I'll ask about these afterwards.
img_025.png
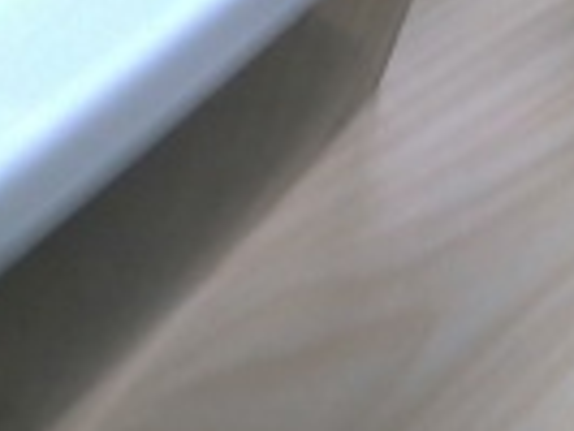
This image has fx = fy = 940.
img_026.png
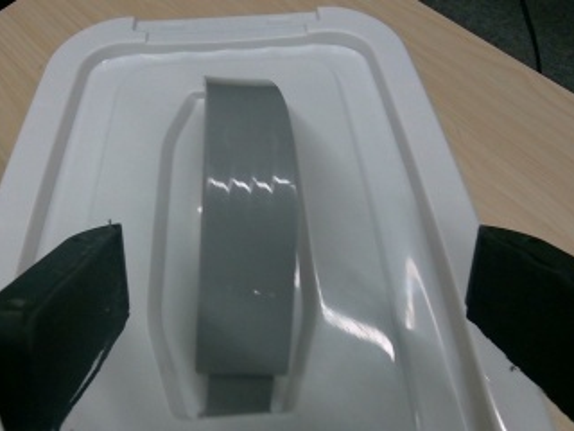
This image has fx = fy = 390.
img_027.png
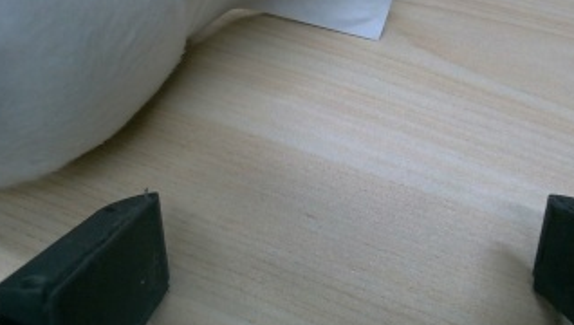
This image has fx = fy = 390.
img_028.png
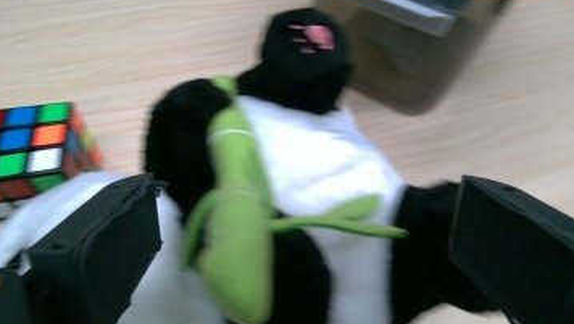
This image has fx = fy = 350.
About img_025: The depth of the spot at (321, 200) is 27 centimetres.
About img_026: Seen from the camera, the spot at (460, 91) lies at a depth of 34 centimetres.
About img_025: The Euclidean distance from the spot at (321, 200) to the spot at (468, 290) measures 5 centimetres.
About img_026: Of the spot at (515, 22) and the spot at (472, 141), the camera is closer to the spot at (472, 141).
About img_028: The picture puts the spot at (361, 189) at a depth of 14 centimetres.
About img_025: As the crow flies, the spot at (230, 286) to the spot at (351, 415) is 5 centimetres.
